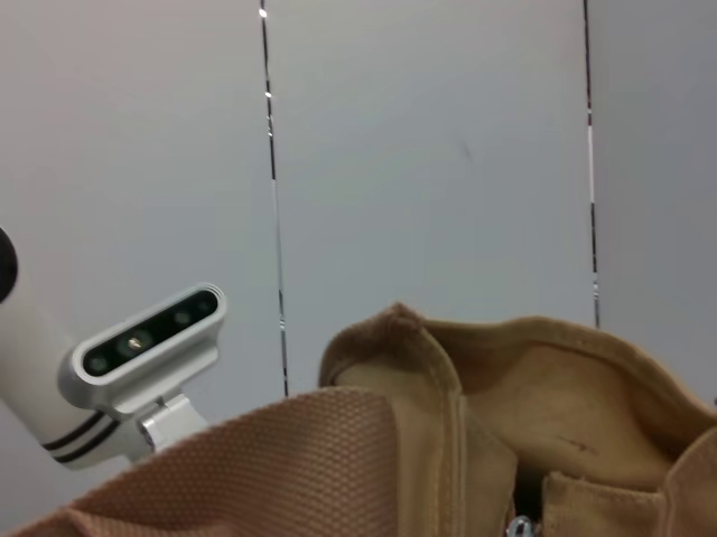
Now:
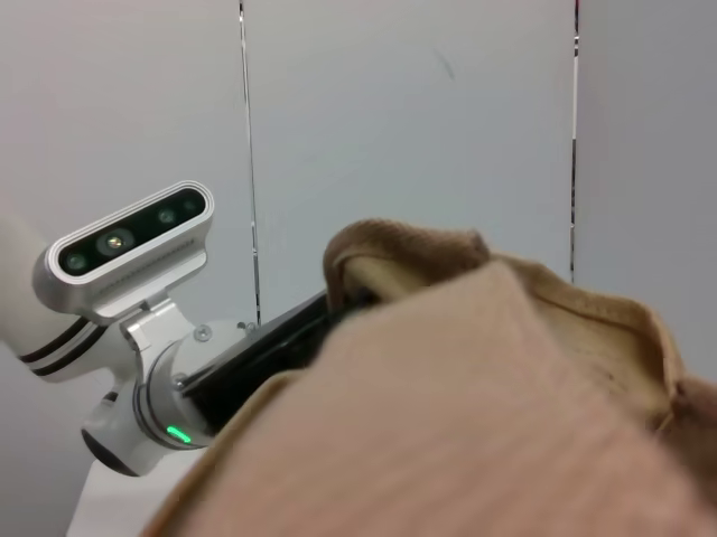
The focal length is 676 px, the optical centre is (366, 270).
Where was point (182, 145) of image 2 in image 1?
[211, 227]
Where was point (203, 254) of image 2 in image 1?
[215, 350]
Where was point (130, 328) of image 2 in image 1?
[146, 423]
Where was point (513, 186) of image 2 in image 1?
[534, 254]
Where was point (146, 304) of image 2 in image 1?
[161, 400]
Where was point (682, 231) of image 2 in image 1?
[704, 298]
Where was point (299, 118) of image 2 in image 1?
[322, 196]
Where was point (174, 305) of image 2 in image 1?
[187, 400]
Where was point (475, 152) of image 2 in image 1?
[494, 223]
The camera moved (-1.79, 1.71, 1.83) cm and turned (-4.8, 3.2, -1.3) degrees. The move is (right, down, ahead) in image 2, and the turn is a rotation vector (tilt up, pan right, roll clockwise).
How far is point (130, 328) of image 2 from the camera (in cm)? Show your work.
In image 1: (146, 423)
Lens distortion: small
With the camera's turn undone = (146, 423) rotated by (4.8, -3.2, 1.3) degrees = (104, 361)
Shift in y = 361 - 328 = 33 px
Pixels from centre = 361 - 270 = 91 px
Depth = (focal length * move down - pixels from centre * move ahead) / shift = (676 * 1.71 - 91 * 1.83) / 33 = (1155.96 - 166.53) / 33 = 989.43 / 33 = 30.0 cm
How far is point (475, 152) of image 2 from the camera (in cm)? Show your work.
In image 1: (494, 223)
Lens distortion: small
With the camera's turn undone = (494, 223) rotated by (4.8, -3.2, 1.3) degrees = (458, 169)
Shift in x = 458 - 475 = -17 px
Pixels from centre = 458 - 366 = 92 px
Depth = (focal length * move right - pixels from centre * move ahead) / shift = (676 * (-1.79) - 92 * 1.83) / (-17) = (-1210.04 - 168.36) / (-17) = -1378.4 / (-17) = 81.1 cm
